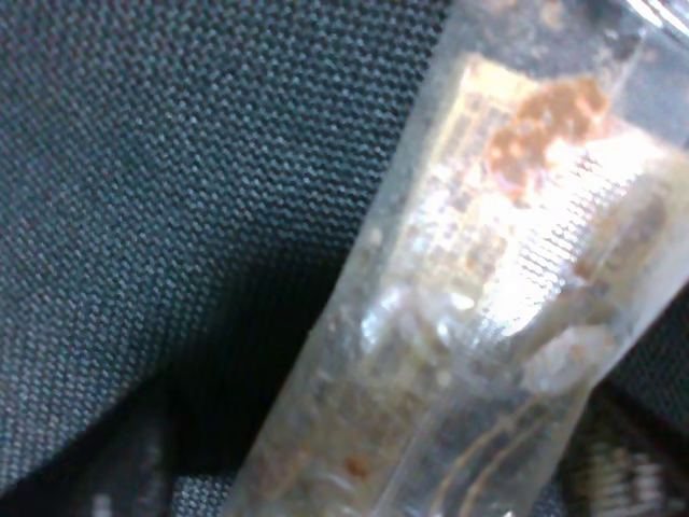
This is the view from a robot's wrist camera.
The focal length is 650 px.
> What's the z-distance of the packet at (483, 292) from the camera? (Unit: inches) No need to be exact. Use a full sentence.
Measured from the camera, the packet at (483, 292) is 3 in away.
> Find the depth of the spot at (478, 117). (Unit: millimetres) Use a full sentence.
The spot at (478, 117) appears at a camera distance of 80 mm.
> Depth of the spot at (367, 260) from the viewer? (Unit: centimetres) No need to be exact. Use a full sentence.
The spot at (367, 260) has a depth from the camera of 9 cm.
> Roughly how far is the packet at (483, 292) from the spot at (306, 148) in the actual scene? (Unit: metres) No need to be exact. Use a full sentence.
The Euclidean distance from the packet at (483, 292) to the spot at (306, 148) measures 0.04 m.
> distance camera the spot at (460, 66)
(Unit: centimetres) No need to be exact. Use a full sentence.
Measured from the camera, the spot at (460, 66) is 8 cm away.
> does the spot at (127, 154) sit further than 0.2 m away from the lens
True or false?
false
